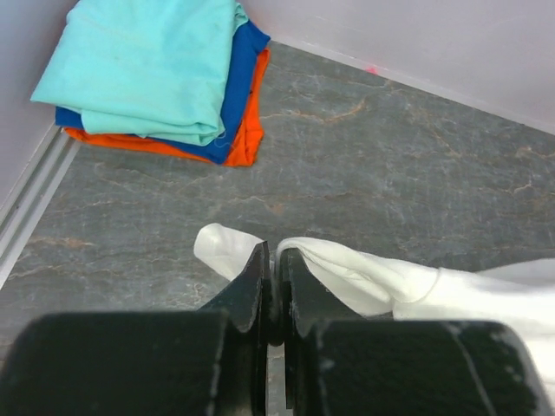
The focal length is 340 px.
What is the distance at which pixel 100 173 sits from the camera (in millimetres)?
419

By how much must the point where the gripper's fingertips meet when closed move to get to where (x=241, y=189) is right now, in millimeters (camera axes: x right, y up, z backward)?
(-51, 44, -289)

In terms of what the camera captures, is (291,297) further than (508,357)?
Yes

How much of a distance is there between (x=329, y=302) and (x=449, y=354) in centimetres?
5.3

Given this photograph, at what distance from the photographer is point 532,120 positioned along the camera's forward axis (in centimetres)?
54.4

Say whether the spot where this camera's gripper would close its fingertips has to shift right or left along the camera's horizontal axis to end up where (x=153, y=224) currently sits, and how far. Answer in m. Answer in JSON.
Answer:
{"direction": "left", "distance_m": 0.153}

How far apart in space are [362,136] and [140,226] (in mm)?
324

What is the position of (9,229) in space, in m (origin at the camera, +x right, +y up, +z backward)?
(-0.314, -0.023, -0.387)

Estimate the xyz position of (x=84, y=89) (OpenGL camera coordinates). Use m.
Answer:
(-0.221, 0.134, -0.376)

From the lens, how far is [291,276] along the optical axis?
0.334 ft

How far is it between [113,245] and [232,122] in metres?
0.207

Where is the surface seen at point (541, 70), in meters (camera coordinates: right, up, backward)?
(0.362, 0.194, -0.470)

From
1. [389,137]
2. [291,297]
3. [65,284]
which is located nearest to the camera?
[291,297]

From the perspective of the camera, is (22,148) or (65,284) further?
(22,148)

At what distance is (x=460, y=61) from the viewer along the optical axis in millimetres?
488

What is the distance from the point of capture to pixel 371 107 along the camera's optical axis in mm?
511

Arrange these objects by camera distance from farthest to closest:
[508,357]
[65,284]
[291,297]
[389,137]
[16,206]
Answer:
[389,137], [16,206], [65,284], [291,297], [508,357]

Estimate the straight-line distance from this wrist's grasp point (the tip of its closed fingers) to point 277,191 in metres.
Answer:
0.298

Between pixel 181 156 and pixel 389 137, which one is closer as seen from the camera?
pixel 181 156

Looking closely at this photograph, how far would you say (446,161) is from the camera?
0.499 m

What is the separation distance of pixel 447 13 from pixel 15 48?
1.701ft

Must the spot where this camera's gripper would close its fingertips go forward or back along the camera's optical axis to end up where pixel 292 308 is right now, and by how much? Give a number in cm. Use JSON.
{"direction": "back", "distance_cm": 6.9}

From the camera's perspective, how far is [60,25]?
42.8 cm

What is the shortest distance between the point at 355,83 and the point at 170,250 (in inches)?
14.36

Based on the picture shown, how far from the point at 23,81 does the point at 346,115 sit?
0.413 meters

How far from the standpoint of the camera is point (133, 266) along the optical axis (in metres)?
0.389

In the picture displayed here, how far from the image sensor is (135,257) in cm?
39.2
